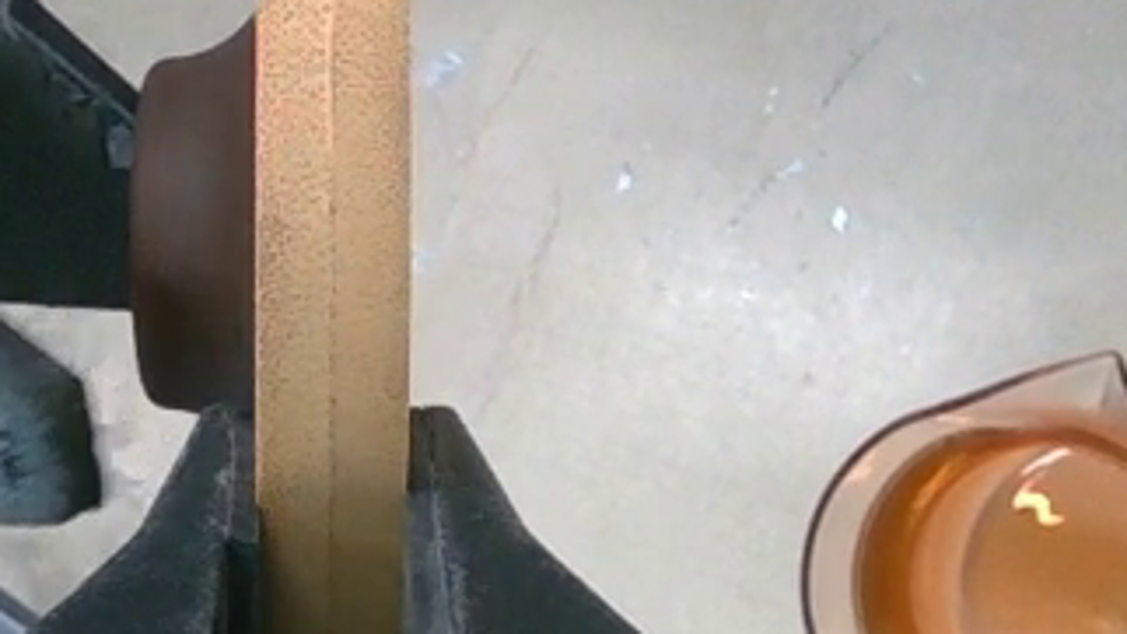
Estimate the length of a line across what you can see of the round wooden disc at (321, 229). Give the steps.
Physical size ≈ 1.1 cm
Opposite edges: (253, 229), (407, 229)
Size in the image = 407 - 253 = 154 px
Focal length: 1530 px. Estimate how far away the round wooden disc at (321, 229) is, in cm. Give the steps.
Distance from the camera = focal length · physical size / size in the image = 1530 · 1.1 / 154 = 10.9 cm
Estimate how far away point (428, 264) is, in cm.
52.1
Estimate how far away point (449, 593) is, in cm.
9.5
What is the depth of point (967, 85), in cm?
42.0
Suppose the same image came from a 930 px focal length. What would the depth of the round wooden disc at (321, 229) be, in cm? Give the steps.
Distance from the camera = focal length · physical size / size in the image = 930 · 1.1 / 154 = 6.6 cm
